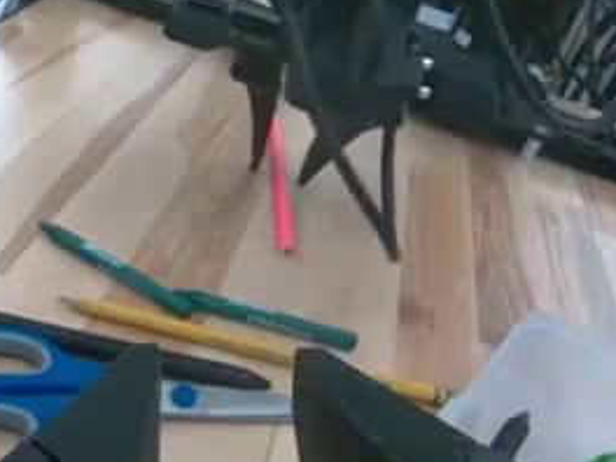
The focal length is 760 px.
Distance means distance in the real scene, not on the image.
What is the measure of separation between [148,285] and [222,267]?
50 millimetres

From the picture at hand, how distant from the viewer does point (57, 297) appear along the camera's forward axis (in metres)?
0.320

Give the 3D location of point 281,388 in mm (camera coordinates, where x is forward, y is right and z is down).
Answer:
(324, -12, 67)

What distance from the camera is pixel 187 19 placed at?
15.78 inches

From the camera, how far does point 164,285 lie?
353mm

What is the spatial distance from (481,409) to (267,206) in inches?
6.94

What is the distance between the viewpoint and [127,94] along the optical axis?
510mm

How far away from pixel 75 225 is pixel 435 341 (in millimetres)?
189

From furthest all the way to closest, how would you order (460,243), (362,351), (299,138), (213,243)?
(299,138), (460,243), (213,243), (362,351)

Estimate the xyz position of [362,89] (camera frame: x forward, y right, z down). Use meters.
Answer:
(0.370, 0.024, -0.066)

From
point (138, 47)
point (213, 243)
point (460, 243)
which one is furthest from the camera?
point (138, 47)

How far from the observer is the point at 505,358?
0.350m

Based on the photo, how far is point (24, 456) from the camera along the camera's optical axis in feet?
0.220

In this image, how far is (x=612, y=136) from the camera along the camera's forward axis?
70.5 cm

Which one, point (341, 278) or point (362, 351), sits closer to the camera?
point (362, 351)

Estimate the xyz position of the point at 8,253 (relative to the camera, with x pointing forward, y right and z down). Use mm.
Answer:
(333, -139, 10)

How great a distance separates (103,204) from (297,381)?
0.311 m

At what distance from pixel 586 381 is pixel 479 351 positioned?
5.0 centimetres

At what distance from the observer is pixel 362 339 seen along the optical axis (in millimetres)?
374

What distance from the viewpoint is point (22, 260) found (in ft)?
1.088

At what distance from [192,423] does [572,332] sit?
0.189 meters

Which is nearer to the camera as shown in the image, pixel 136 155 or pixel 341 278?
pixel 341 278
